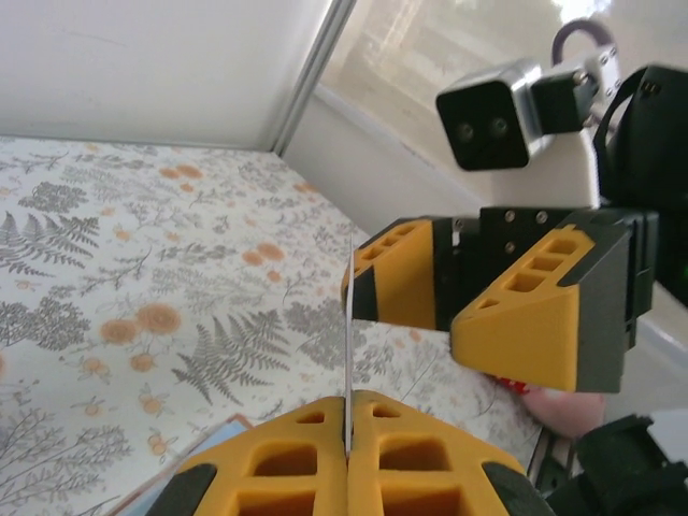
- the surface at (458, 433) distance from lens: 7.1 centimeters
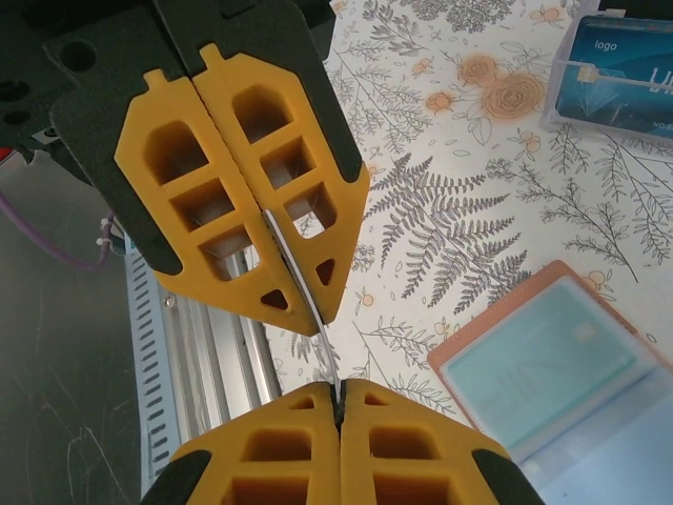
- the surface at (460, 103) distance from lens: 33.1 centimeters
